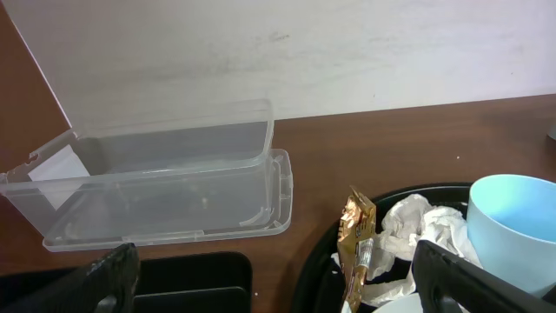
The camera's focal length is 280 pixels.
Operator: To find the blue cup in the image after spotting the gold-brown wrapper, should I look right or left?
Robot: Right
Operator: Suppose the picture is shown in a mirror. Does the blue cup then appear on the right?
Robot: No
Operator: If the gripper needs to retreat from the gold-brown wrapper, does it go right or left from the camera's viewpoint?
Robot: Left
